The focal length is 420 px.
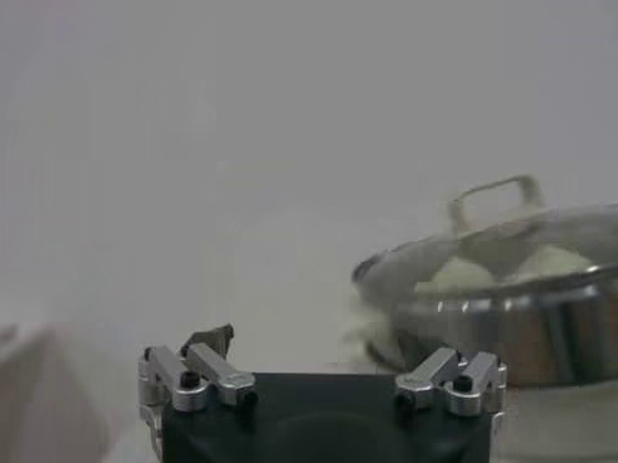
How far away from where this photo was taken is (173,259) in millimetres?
536

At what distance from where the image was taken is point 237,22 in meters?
0.502

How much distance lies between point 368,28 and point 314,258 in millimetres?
288

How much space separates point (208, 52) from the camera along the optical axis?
19.93 inches

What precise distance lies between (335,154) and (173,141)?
20.6 centimetres

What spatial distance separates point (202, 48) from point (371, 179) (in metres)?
0.265

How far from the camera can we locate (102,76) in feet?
1.678

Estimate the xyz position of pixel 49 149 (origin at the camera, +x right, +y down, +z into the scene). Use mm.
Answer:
(-335, -106, 523)

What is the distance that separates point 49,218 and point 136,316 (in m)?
0.172

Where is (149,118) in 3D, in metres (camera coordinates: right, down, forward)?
(-0.202, -0.142, 0.517)

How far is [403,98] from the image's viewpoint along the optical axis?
504mm

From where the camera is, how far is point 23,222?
1.756 feet

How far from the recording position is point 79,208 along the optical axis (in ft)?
1.744

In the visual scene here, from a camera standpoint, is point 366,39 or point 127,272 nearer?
point 366,39

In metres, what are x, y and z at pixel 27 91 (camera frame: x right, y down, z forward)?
(-0.359, -0.178, 0.514)

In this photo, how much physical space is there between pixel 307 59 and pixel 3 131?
15.79 inches

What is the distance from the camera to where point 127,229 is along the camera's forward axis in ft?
1.751

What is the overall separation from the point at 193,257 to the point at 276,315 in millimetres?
132

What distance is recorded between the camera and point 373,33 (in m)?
0.498
